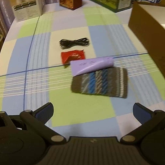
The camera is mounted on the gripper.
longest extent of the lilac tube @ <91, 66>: 0.110 m
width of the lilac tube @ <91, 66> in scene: 0.033 m
